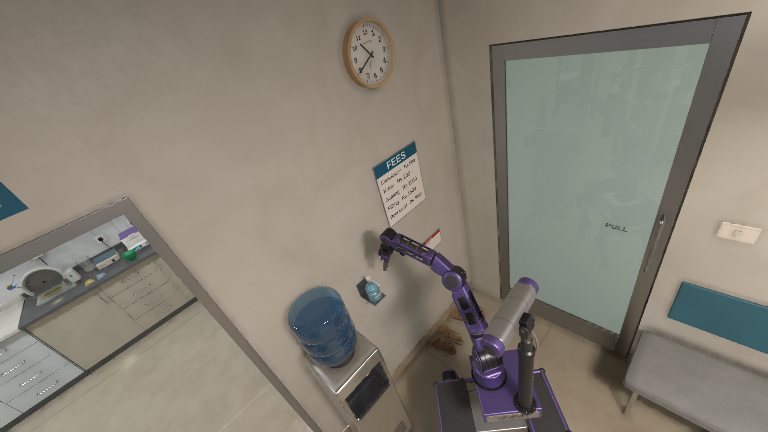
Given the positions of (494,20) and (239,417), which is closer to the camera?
(494,20)

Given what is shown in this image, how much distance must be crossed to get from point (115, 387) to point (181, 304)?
938mm

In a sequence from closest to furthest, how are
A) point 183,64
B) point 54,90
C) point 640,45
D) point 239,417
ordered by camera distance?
point 54,90, point 183,64, point 640,45, point 239,417

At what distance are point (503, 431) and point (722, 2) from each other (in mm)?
1955

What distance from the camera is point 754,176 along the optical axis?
48.37 inches

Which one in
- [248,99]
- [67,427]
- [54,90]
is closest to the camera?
[54,90]

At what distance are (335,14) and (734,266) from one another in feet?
7.088

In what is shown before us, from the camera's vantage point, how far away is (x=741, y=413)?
1485mm

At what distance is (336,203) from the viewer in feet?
5.272

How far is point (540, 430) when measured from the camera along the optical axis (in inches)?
58.10

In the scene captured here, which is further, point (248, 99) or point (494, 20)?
point (494, 20)

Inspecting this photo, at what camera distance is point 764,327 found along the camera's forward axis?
58.00 inches

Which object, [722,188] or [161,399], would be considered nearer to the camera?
[722,188]

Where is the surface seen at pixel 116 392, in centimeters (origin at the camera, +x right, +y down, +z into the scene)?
(-262.9, 173.5, 302.3)

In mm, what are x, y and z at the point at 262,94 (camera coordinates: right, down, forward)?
(-479, -479, 1213)

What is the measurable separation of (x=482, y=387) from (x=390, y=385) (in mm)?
626

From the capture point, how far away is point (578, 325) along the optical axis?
233.9cm

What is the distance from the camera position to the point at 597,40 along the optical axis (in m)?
1.344

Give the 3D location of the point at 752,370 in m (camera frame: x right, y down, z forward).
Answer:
(1.959, 0.821, 1.635)

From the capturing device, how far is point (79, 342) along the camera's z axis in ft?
10.259

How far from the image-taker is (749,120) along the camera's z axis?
1.156 metres

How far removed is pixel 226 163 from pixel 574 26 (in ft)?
5.243

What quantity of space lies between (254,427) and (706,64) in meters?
3.410
